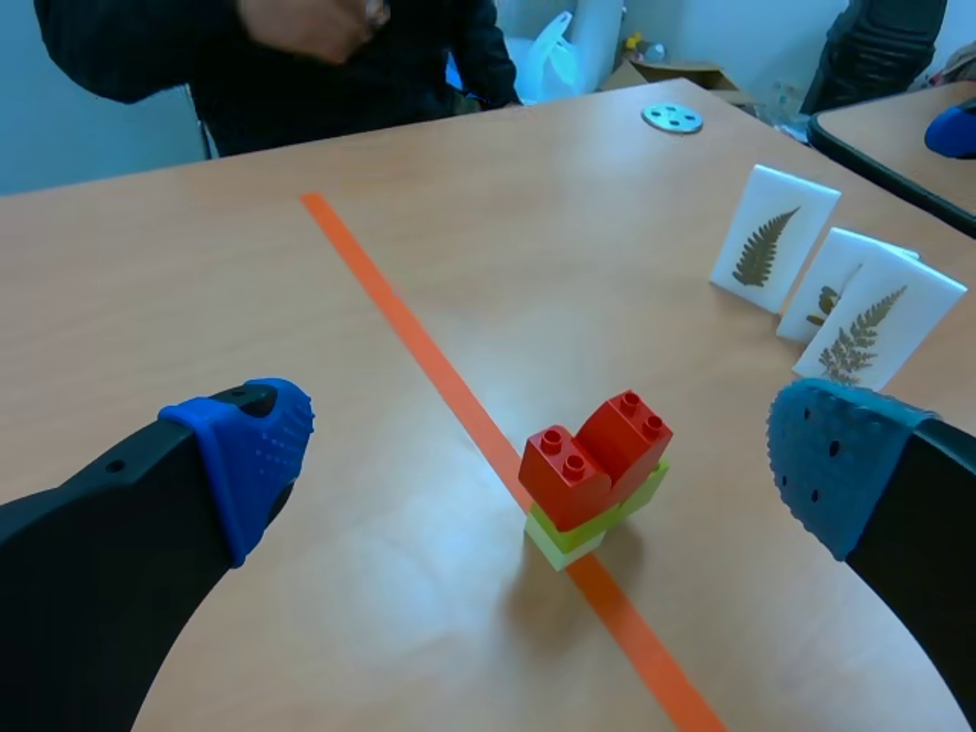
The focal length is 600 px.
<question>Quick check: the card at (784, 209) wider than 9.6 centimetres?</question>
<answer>nope</answer>
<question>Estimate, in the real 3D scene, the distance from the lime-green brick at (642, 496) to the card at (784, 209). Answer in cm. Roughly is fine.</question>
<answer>about 27 centimetres</answer>
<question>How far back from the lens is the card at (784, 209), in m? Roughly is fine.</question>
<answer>about 0.45 metres</answer>
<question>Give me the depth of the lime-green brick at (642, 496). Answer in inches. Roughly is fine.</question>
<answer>about 13 inches</answer>
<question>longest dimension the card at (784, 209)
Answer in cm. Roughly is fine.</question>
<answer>about 10 centimetres</answer>
